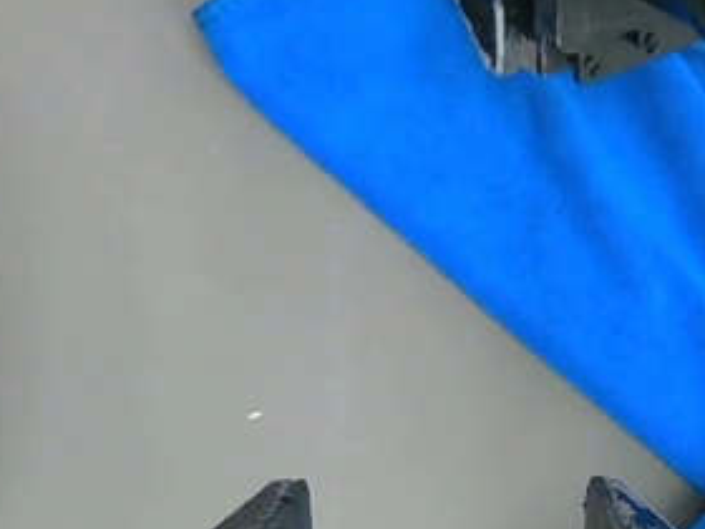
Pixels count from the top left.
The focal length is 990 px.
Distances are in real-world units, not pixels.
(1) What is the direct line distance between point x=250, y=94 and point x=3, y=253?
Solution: 0.089 m
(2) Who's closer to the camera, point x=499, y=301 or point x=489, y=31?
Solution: point x=489, y=31
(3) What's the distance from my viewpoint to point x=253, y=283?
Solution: 0.316 m
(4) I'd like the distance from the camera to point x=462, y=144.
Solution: 0.341 m
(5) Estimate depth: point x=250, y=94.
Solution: 0.320 m
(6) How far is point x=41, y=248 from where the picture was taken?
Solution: 0.299 m
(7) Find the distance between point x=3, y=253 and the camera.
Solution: 0.295 m
